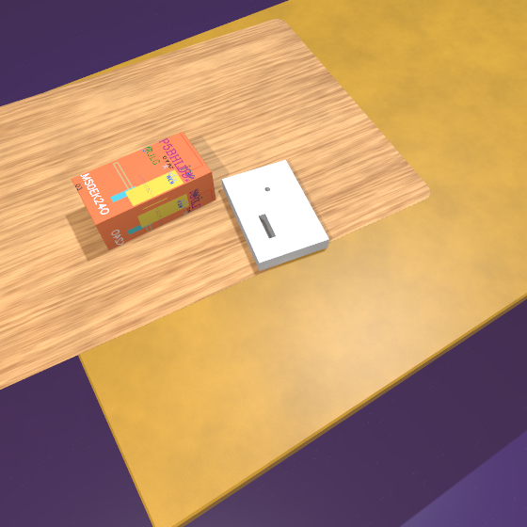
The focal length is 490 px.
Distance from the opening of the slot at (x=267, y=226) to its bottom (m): 0.012
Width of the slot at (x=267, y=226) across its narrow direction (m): 0.008
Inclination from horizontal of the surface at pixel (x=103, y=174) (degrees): 0
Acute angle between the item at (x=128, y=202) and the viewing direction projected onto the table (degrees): 60
